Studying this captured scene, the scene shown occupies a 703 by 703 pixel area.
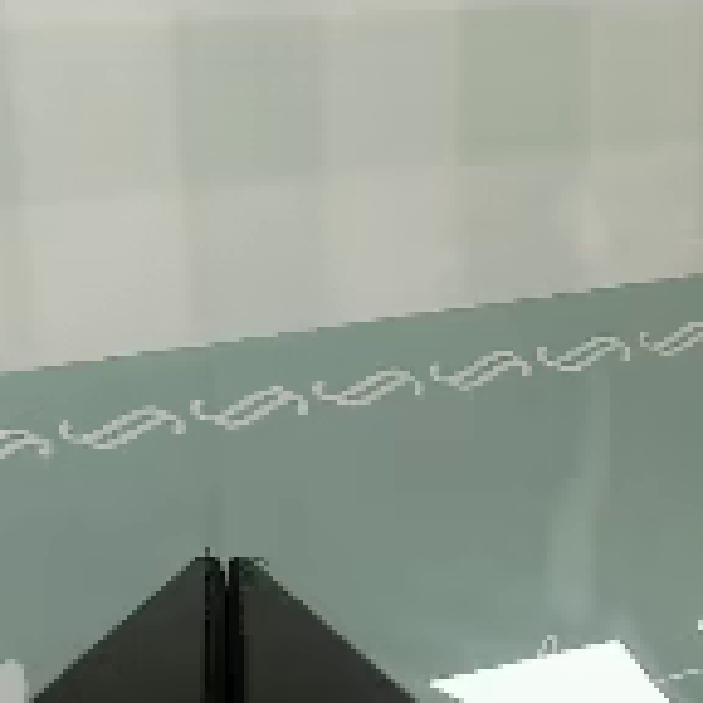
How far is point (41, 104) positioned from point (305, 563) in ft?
0.464

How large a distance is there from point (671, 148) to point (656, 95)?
0.017 meters

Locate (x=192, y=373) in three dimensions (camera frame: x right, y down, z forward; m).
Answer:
(-0.041, 0.006, 0.301)

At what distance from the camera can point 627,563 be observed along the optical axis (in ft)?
1.233

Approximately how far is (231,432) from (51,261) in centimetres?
6.6

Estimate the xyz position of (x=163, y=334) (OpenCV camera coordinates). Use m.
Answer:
(-0.048, -0.004, 0.296)

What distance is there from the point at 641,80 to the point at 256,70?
0.117m

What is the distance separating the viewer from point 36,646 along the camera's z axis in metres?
0.294

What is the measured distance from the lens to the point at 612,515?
37.0cm

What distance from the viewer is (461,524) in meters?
0.346

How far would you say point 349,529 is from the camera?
32.9 centimetres

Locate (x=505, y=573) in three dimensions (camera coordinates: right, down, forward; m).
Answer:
(0.046, 0.067, 0.356)

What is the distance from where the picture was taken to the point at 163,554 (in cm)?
30.6

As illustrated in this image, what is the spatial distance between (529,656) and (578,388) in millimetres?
85

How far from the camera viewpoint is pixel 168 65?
285 millimetres

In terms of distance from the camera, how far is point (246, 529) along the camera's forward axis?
12.42 inches

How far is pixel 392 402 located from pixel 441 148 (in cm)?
7.0

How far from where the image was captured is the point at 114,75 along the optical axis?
0.279 m
